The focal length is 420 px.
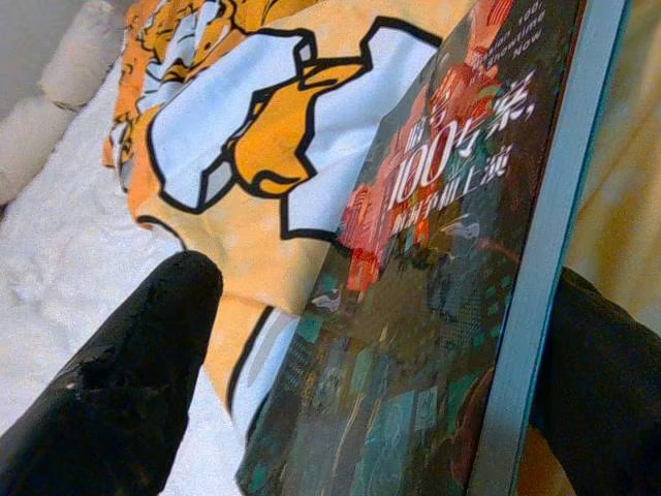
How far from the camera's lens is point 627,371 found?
6.5cm

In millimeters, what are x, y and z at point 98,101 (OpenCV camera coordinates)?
(-488, -299, 879)

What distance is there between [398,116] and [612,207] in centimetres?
9.3

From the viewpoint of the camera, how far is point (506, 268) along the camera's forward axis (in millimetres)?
77

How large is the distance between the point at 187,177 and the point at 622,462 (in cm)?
27.0

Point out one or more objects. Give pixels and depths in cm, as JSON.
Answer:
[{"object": "book", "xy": [434, 310], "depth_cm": 9.6}]

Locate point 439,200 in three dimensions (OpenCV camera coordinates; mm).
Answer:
(31, -12, 116)

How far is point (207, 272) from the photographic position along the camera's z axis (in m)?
0.092

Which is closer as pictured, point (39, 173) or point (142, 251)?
point (142, 251)

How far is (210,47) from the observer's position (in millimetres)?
467

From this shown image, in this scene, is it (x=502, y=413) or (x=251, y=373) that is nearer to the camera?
(x=502, y=413)

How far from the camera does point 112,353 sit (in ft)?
0.209

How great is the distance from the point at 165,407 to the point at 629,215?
0.445ft

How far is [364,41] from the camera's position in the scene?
0.234 metres

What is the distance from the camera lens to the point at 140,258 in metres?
0.404

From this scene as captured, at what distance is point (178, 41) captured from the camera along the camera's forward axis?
0.578m

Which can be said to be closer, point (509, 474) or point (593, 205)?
point (509, 474)
